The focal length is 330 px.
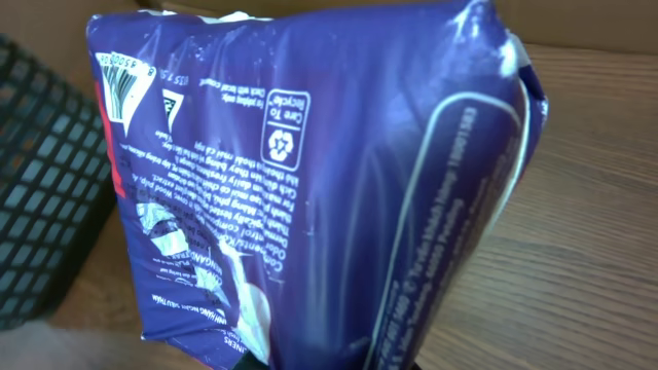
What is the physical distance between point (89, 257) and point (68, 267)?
0.032 meters

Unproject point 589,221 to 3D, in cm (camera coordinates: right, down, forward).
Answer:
(27.5, 4.0, 34.5)

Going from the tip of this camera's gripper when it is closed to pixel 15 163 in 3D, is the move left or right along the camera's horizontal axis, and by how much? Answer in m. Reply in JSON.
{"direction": "left", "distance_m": 0.386}

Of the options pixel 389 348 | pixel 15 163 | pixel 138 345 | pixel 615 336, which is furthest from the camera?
pixel 138 345

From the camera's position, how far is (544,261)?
345 mm

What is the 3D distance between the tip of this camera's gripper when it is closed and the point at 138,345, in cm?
48.3

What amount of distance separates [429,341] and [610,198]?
0.796 ft

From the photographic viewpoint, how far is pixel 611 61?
1.310ft

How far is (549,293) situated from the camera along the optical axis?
1.094 ft

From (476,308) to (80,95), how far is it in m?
0.581

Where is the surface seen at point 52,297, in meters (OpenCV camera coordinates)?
(-0.424, 0.177, 0.512)

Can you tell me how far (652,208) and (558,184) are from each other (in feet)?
0.267

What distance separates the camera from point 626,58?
39.6 cm

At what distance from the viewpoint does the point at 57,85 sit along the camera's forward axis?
0.435 m

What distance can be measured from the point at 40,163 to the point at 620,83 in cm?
72.9

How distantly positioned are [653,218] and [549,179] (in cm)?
9.5

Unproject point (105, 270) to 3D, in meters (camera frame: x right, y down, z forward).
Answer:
(-0.350, 0.138, 0.524)

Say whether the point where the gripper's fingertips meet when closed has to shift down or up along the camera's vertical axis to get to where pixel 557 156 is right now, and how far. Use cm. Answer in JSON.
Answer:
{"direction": "up", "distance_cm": 6.6}

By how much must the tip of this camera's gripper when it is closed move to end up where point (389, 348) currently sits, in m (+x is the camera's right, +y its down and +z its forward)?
(0.013, -0.002, -0.030)

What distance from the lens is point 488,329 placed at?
0.338 meters

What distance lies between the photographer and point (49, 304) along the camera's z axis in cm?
51.3

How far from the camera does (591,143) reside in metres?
0.373

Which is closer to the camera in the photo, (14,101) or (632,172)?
(632,172)

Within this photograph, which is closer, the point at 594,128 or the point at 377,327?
the point at 377,327

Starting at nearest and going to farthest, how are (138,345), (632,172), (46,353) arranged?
(632,172)
(138,345)
(46,353)

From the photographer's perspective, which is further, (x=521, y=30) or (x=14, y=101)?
(x=521, y=30)

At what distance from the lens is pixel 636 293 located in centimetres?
31.3
